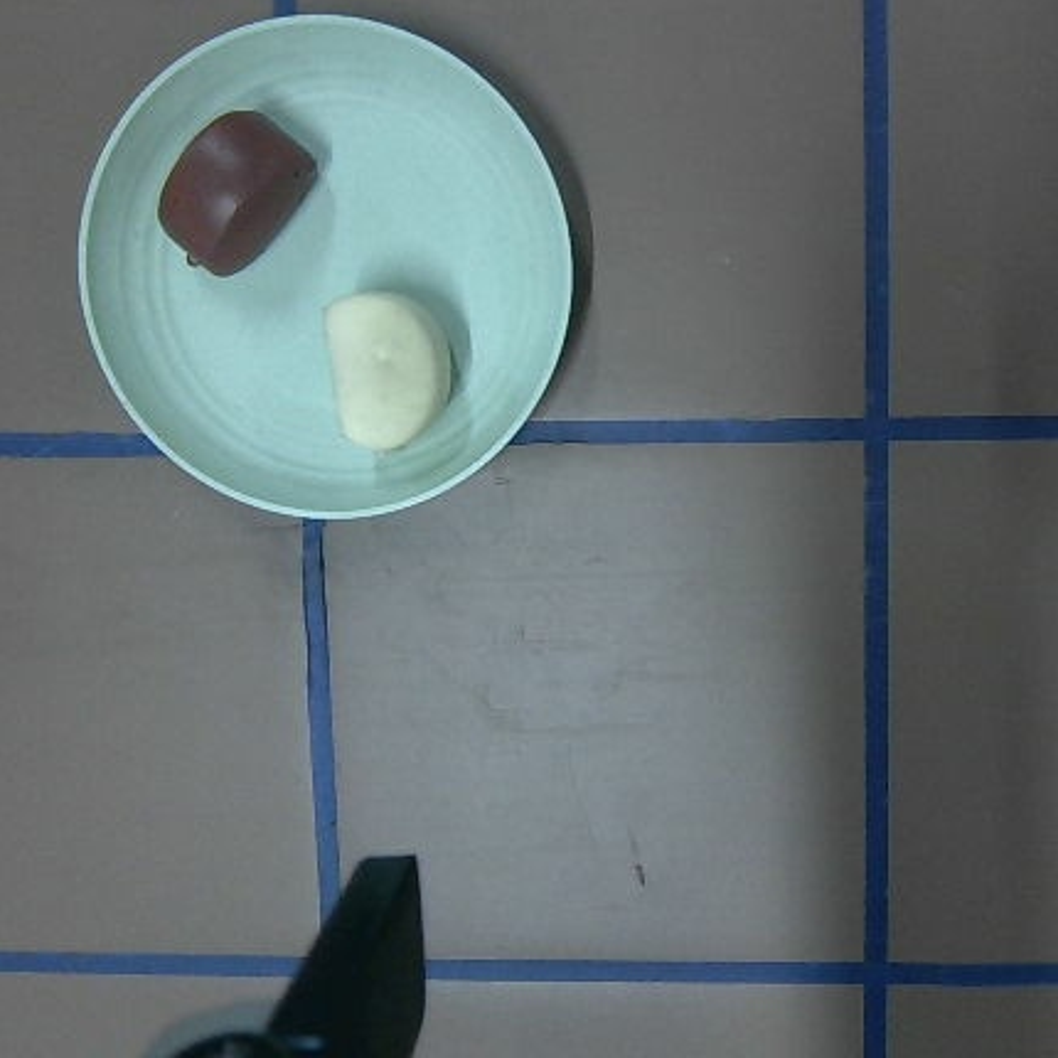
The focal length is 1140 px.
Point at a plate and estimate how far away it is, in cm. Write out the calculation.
Location: (434, 202)
Opposite edges: (147, 89), (503, 445)
Apparent size = √((503 − 147)² + (445 − 89)²) = 503 px
True size ≈ 20.0 cm
Distance = focal length × true size ÷ apparent size = 1140 × 20.0 ÷ 503 = 45.3 cm
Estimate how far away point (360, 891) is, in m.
0.135
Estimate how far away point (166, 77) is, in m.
0.450
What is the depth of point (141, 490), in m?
0.494
